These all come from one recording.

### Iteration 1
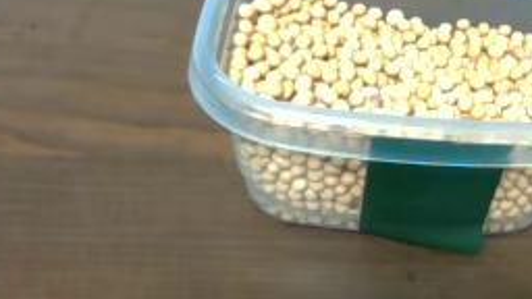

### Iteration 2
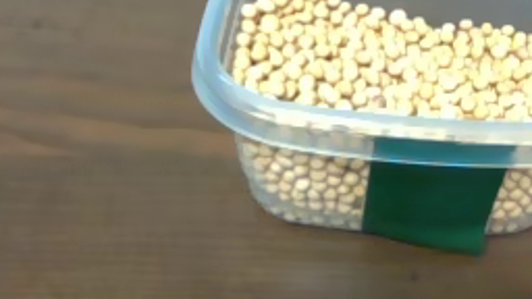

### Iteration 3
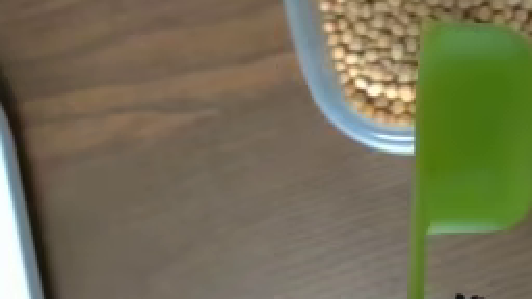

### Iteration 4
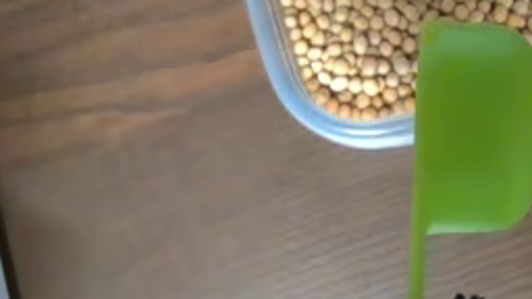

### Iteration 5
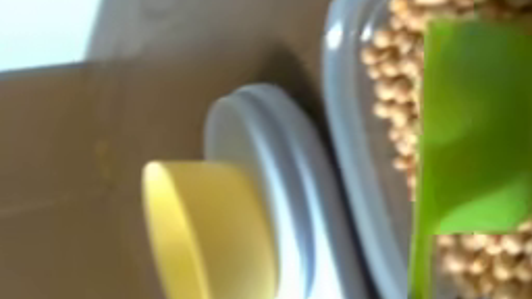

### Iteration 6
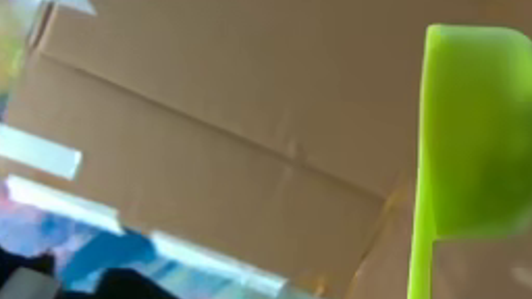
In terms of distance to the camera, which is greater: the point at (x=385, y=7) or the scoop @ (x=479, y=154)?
The point at (x=385, y=7) lies farther out.

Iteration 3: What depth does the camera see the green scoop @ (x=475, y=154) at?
4.1 inches, roughly.

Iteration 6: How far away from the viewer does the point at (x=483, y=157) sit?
About 4.2 inches.

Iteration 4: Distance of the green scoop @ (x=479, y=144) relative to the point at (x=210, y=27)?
I'd say 10.4 inches.

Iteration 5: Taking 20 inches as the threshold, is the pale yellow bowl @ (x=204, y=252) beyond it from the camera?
Nope.

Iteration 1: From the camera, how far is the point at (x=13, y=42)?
Roughly 14.3 inches from the viewpoint.

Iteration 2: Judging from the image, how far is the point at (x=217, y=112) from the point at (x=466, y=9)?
5.2 inches or so.

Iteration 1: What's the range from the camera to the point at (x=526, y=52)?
The depth is 10.7 inches.

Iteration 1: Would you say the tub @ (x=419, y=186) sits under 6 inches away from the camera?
Nope.

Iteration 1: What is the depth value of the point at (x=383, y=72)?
That's 10.1 inches.

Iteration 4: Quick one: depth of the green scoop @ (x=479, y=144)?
It's 4.1 inches away.

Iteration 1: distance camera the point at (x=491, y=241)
About 10.4 inches from the camera.

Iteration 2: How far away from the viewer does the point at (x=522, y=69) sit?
The point at (x=522, y=69) sits about 10.3 inches away.

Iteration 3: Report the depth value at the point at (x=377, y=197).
It's about 12.9 inches away.

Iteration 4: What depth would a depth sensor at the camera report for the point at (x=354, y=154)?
That's 13.0 inches.

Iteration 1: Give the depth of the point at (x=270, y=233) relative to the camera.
Maybe 10.7 inches.

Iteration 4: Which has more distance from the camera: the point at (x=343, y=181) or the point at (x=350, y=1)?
Farther: the point at (x=343, y=181)

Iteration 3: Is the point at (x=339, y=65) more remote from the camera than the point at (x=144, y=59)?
Nope.

